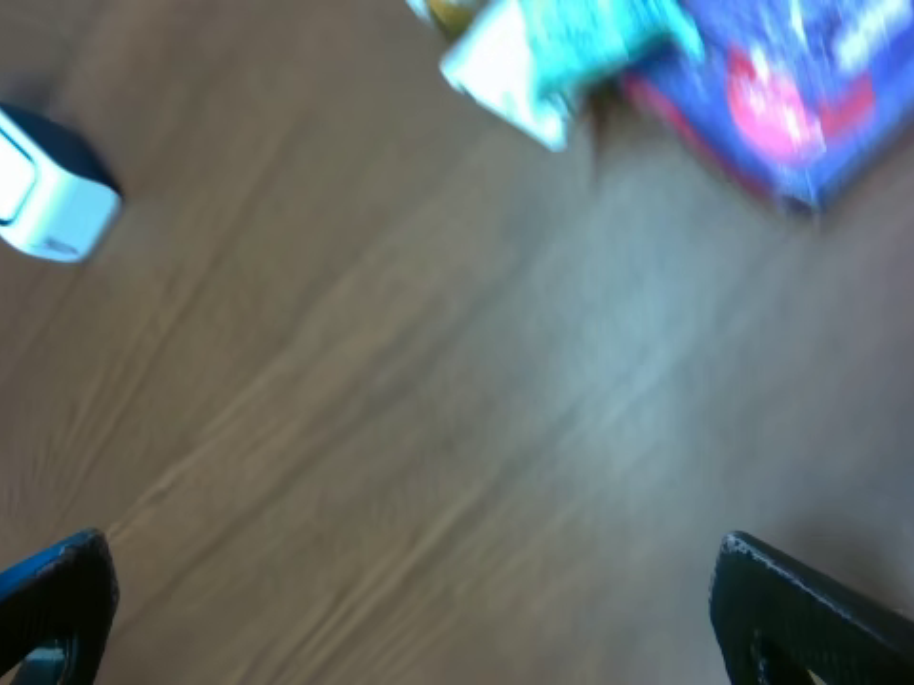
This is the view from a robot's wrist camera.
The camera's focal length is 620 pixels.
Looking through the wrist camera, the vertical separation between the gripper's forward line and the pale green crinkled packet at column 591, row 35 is 3.2 inches up.
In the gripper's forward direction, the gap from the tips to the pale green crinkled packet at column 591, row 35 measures 9.3 inches.
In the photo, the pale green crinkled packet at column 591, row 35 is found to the right of the gripper.
